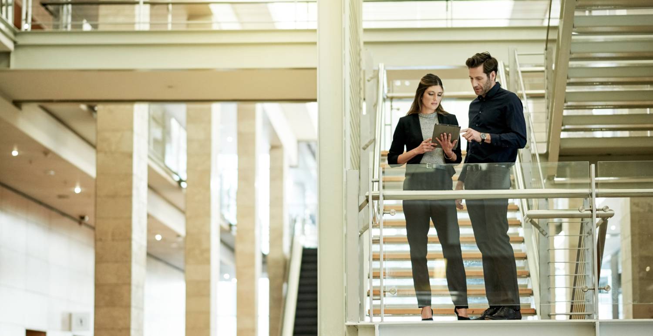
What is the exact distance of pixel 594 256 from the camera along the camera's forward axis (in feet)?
17.6

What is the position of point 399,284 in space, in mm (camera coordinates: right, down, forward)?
(453, 725, 5414)

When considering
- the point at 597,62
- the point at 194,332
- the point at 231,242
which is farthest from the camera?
the point at 231,242

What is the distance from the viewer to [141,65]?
11914 mm

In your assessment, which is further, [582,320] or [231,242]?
[231,242]

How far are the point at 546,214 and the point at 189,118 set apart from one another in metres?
13.6

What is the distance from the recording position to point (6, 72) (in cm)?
1189

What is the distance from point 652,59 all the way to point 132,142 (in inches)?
346

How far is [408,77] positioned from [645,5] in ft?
14.8

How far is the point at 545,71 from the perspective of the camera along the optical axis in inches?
382

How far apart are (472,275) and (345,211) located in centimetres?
114

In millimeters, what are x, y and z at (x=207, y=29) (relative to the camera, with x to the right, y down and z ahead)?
(-1604, -1866, 11789)

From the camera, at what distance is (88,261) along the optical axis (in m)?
21.9

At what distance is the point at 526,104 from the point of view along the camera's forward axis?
10258 mm

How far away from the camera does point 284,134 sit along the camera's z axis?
83.5 ft

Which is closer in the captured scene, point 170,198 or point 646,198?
point 646,198

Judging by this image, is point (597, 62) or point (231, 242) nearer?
point (597, 62)

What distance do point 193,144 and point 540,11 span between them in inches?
300

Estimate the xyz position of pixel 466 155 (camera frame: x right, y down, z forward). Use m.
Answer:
(0.98, -0.09, 6.08)

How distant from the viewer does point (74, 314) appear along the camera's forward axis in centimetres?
2012

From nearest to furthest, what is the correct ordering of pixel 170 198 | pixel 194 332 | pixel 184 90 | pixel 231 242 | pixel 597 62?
1. pixel 597 62
2. pixel 184 90
3. pixel 194 332
4. pixel 170 198
5. pixel 231 242

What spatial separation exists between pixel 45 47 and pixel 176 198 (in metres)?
10.7

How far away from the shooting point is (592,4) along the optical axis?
8.31 m
